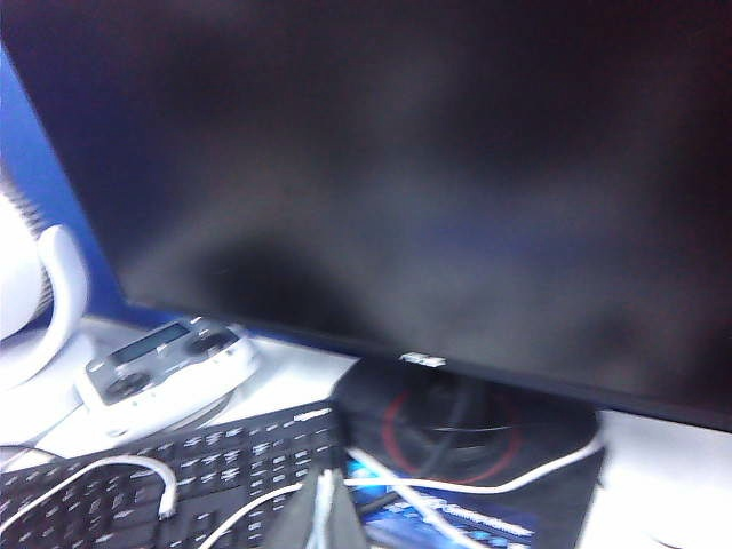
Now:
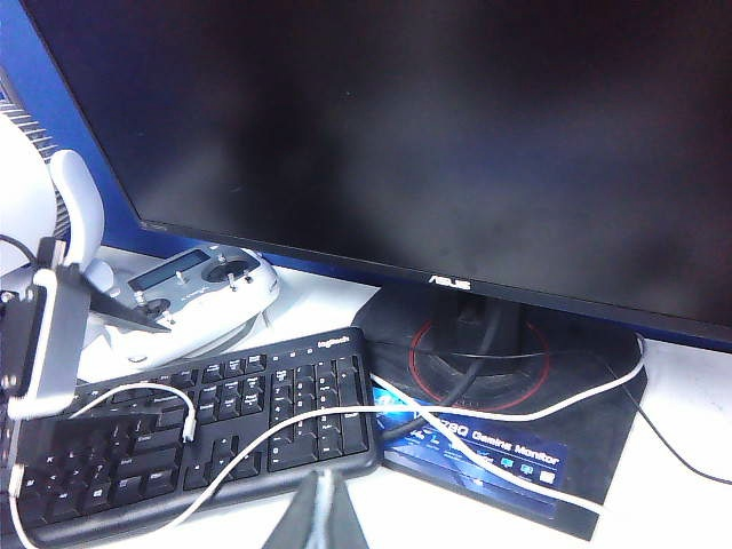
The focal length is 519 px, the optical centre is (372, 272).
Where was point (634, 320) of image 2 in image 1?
[586, 396]
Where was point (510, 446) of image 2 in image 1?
[483, 519]
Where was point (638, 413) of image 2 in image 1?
[597, 485]
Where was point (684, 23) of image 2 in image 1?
[606, 153]
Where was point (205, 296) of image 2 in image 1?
[185, 370]
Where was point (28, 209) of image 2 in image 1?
[15, 284]
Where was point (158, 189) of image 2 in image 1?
[148, 269]
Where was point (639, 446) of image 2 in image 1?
[602, 517]
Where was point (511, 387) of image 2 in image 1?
[482, 459]
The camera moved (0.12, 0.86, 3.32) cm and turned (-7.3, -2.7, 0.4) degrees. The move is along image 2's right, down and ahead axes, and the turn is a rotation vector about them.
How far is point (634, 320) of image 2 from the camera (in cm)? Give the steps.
Same point in image 1: (586, 396)
Lens distortion: small
Corrected for the turn = (586, 396) rotated by (7.3, 2.7, -0.4) degrees = (611, 328)
Disparity in x = 611 - 634 = -23 px
Pixels from centre = 611 - 372 = 239 px
Depth = (focal length * move right - pixels from centre * move ahead) / disparity = (519 * 0.12 - 239 * 3.32) / (-23) = (62.28 - 793.48) / (-23) = -731.2 / (-23) = 31.8 cm
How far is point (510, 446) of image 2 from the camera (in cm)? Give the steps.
Same point in image 1: (483, 519)
Lens distortion: small
Corrected for the turn = (483, 519) rotated by (7.3, 2.7, -0.4) degrees = (504, 444)
Disparity in x = 504 - 510 = -6 px, too small to triangulate
Depth: about 39.7 cm
